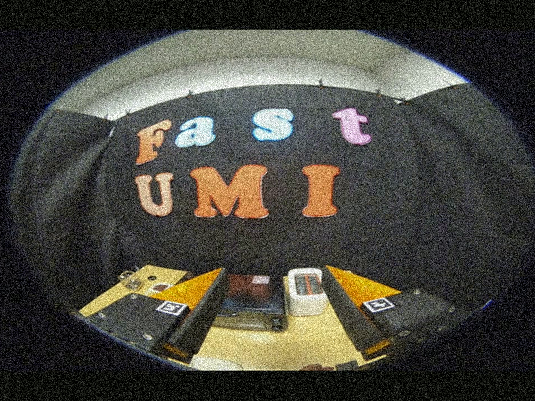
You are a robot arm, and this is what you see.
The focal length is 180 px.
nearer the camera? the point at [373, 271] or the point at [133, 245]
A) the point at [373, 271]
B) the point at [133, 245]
A

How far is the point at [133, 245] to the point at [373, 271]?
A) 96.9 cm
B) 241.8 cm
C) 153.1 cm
C

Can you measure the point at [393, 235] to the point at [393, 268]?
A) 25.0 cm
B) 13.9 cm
A

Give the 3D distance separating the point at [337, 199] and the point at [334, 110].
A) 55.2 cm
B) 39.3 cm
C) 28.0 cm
A

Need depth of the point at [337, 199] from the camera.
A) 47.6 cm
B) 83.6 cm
B

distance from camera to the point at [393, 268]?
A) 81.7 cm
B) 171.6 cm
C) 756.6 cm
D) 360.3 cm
A

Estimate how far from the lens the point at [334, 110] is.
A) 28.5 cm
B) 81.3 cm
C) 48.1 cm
B

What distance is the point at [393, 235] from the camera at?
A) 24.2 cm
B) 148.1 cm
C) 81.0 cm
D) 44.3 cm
C

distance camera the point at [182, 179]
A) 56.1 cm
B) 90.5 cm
B

